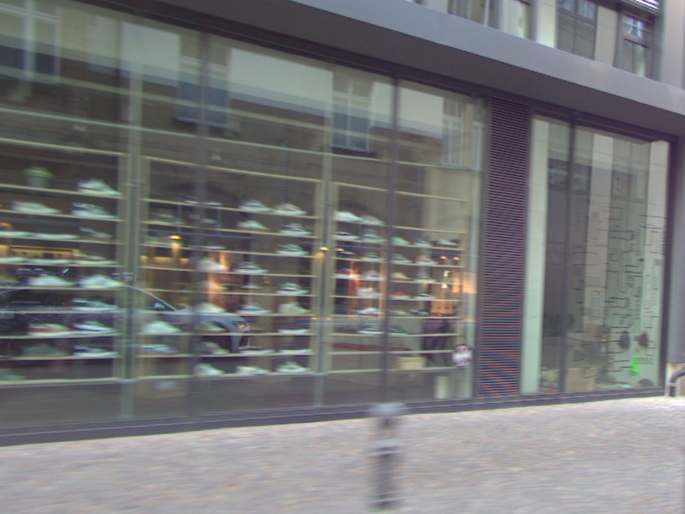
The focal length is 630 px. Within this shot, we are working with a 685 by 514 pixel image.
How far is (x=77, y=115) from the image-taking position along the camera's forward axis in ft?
19.5

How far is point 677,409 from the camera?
7.58 m

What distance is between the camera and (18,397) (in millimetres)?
5645

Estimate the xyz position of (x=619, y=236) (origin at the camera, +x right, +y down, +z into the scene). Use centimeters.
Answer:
(457, -35, 986)

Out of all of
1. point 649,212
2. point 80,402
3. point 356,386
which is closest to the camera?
point 80,402

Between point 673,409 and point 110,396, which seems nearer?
point 110,396

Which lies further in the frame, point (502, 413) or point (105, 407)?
point (502, 413)

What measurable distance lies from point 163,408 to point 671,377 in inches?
283

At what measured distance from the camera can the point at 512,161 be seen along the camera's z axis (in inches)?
308

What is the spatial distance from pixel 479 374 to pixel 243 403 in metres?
2.83

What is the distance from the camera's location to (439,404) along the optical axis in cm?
737

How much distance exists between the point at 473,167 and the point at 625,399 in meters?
3.75

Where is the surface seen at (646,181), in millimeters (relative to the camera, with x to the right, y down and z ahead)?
(4787, -1163, 9411)

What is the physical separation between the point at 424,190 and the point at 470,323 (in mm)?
2077

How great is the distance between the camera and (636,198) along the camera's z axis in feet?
31.2

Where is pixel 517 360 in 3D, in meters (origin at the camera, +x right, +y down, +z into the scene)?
(2.26, 1.27, 7.76)

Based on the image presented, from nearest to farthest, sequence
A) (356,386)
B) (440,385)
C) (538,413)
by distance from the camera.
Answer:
1. (538,413)
2. (440,385)
3. (356,386)

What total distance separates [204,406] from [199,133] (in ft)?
8.49

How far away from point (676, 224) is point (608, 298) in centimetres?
168

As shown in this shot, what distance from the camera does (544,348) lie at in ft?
37.3

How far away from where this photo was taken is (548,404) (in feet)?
25.2

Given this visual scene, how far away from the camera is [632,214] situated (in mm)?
9581

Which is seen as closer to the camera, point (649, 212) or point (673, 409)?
point (673, 409)
